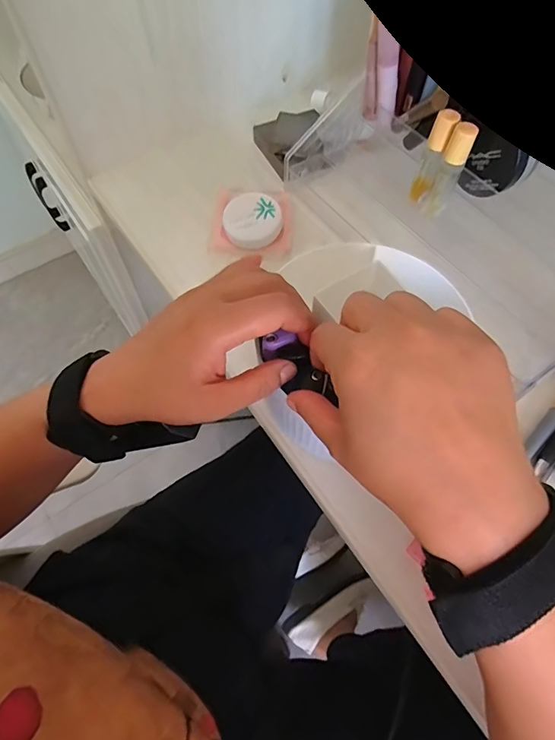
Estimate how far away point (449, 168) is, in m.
0.361
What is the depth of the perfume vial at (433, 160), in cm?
37.4
